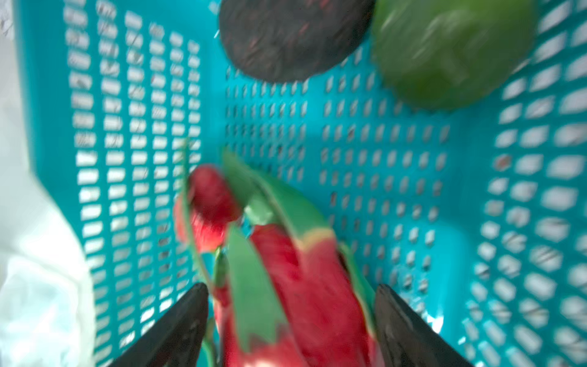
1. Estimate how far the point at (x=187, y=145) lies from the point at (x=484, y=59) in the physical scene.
Somewhere around 18.5 cm.
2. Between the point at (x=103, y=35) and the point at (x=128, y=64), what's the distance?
roughly 1.7 cm
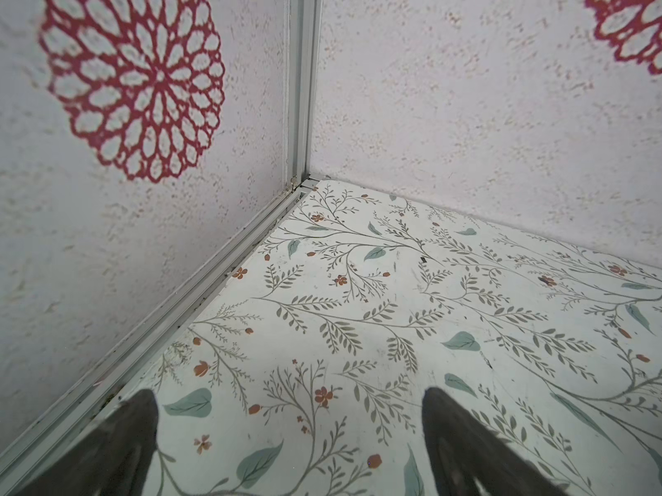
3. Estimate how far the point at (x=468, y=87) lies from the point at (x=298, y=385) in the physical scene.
Somewhere around 37.7 cm.
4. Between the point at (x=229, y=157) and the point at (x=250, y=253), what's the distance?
roughly 11.9 cm
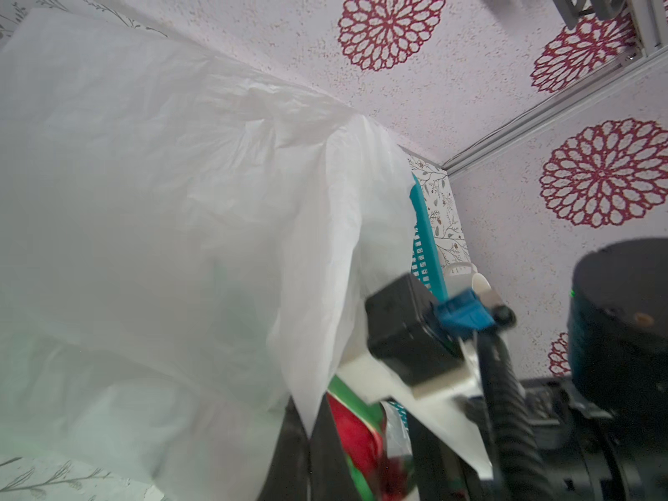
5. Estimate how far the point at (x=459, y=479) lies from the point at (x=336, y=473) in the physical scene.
Somewhere around 11.0 cm.
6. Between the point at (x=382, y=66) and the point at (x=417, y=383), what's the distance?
roughly 56.3 cm
